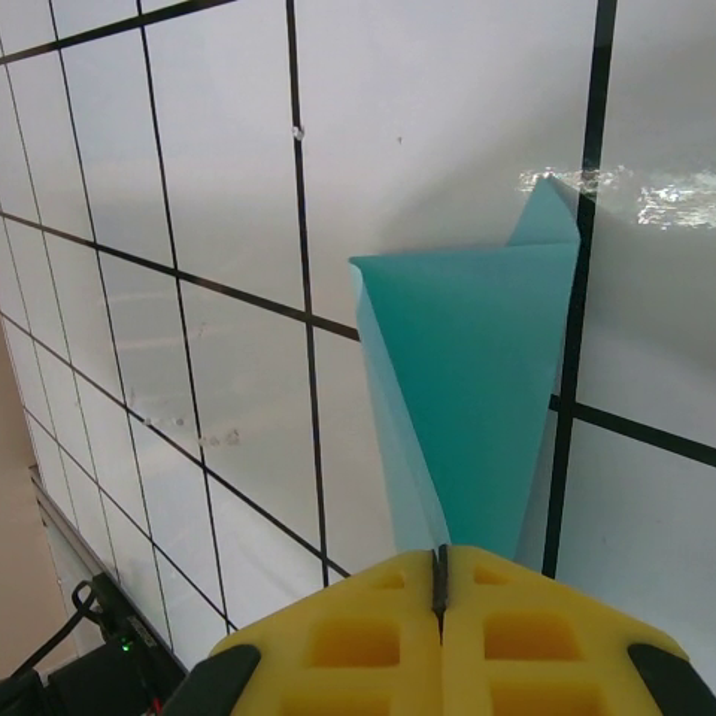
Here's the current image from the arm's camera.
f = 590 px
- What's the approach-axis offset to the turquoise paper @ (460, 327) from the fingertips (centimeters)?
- 6.7 cm more.
